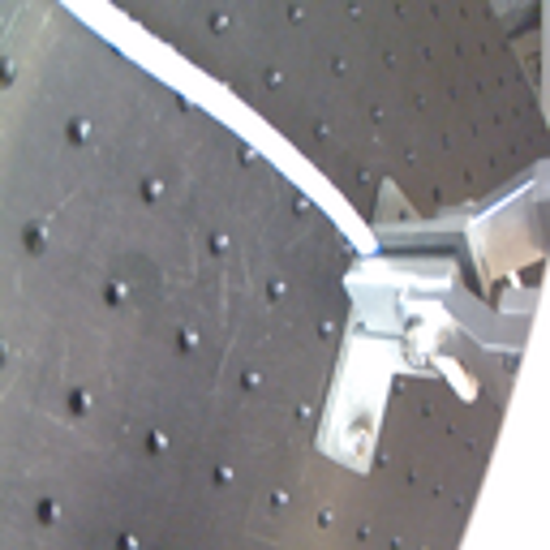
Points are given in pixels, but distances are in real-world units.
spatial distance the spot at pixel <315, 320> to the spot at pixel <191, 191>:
5.8cm
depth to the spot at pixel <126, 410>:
12.0cm
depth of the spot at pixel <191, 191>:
13.3cm
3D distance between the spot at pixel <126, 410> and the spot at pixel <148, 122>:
6.2cm
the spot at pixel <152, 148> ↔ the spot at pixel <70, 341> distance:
4.7cm
